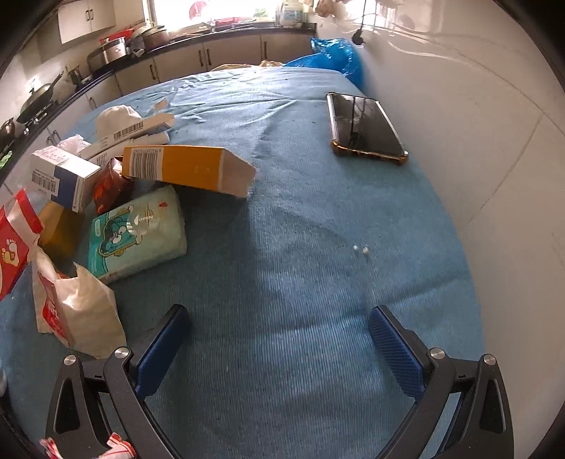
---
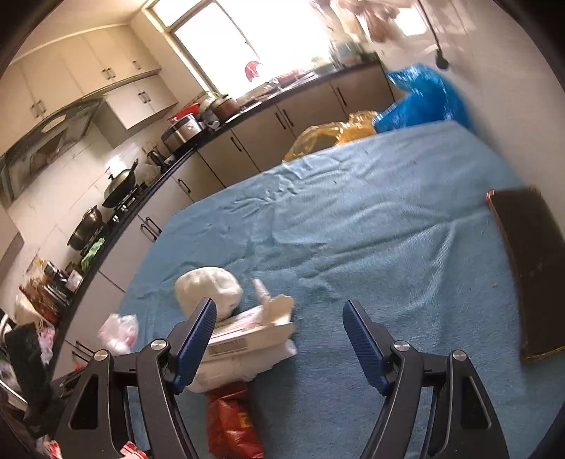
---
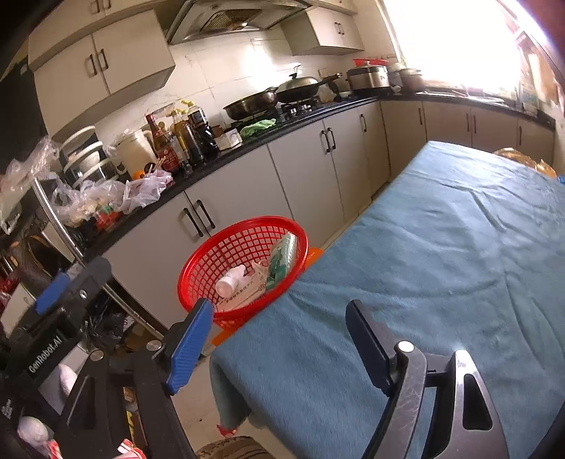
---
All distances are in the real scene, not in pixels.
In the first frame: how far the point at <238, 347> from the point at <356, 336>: about 6.4 cm
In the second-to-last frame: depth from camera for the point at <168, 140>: about 141.7 cm
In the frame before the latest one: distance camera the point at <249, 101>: about 157.0 cm
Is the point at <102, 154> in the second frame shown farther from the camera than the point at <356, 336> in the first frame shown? yes
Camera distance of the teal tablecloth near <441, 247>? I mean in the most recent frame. about 20.5 cm
